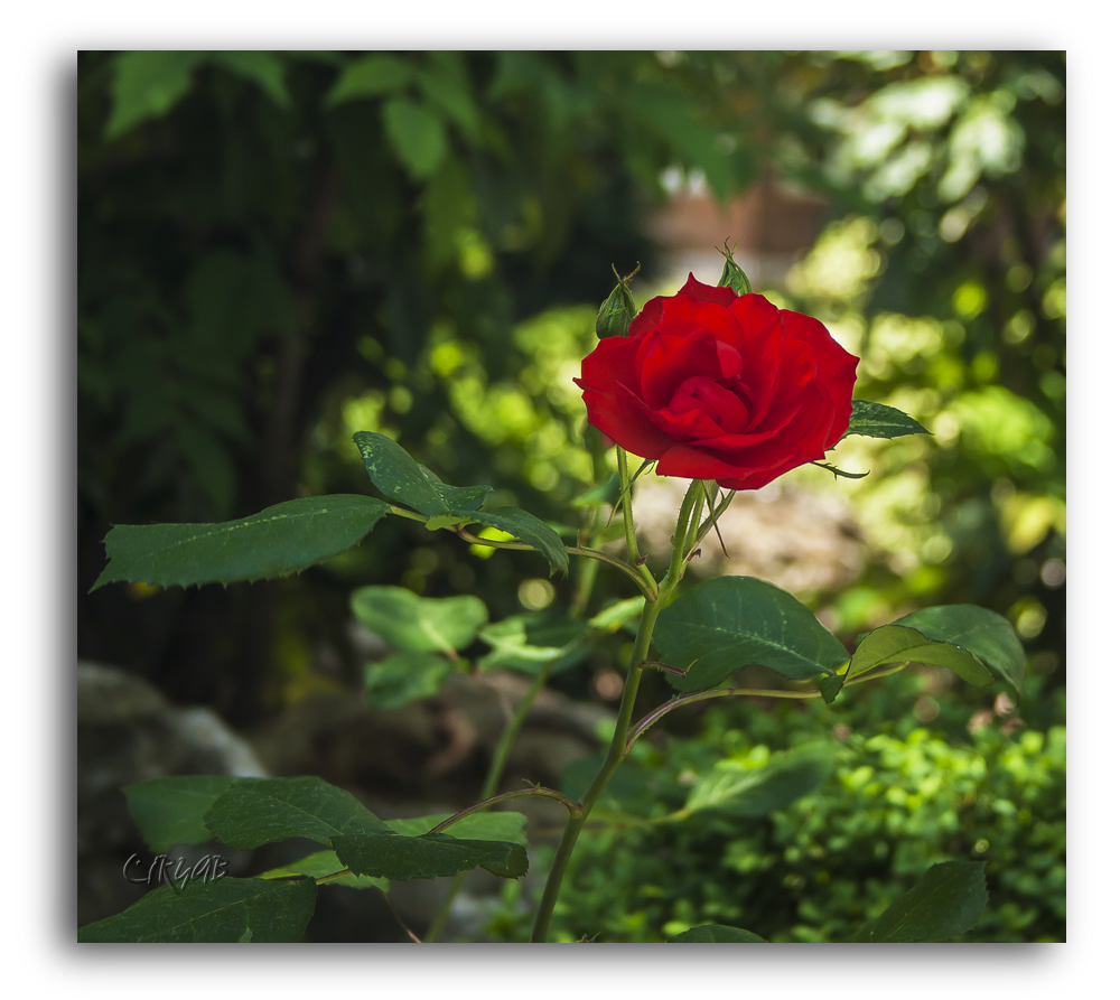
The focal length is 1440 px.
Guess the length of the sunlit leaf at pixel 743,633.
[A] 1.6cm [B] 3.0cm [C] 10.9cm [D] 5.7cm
[D]
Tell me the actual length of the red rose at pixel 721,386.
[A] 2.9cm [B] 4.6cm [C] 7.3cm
[C]
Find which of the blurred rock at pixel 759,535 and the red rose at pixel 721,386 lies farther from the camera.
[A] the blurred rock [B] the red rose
[A]
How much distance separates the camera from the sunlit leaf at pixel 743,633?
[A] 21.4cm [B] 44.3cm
[B]
